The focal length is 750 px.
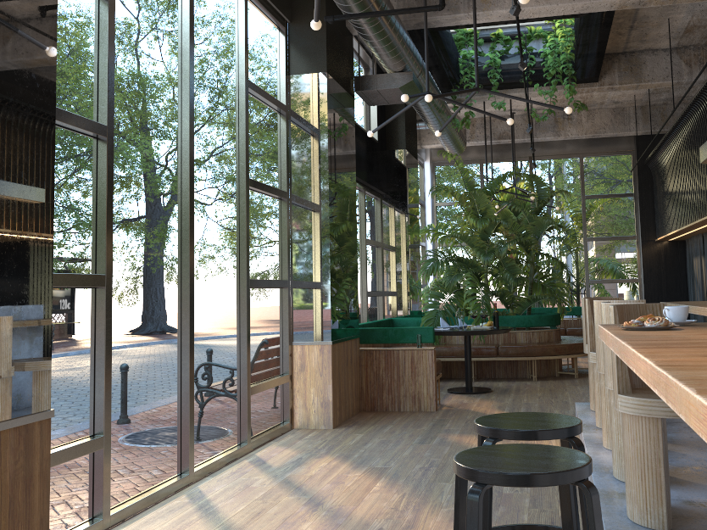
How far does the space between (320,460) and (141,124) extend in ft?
8.85

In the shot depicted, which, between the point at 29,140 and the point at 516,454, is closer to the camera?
the point at 516,454

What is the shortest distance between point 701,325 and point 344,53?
18.3 ft

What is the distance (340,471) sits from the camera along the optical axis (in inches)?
205

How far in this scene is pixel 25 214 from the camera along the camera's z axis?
9.66ft

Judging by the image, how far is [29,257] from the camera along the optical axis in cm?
297

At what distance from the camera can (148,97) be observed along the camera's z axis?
4.71m

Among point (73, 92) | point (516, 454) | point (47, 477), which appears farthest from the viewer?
point (73, 92)

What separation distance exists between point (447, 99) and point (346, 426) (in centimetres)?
307

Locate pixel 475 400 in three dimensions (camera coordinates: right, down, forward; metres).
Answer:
(1.34, 1.48, 8.29)

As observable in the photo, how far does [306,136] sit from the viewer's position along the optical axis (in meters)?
7.01

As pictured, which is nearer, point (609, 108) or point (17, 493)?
point (17, 493)

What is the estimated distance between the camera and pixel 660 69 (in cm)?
999

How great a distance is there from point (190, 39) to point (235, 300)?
1.99m

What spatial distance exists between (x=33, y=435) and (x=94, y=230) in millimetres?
1442

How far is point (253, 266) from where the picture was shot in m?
6.31

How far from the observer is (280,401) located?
684cm

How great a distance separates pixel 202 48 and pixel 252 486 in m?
3.05

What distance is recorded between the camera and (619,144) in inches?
552

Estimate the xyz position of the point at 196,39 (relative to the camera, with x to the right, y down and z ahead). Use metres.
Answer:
(-1.12, -1.61, 5.36)

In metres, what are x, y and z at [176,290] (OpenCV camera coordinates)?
(-1.15, 0.16, 5.02)

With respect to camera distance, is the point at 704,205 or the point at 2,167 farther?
the point at 704,205

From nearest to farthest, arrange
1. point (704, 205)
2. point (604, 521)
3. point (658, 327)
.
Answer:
point (658, 327), point (604, 521), point (704, 205)
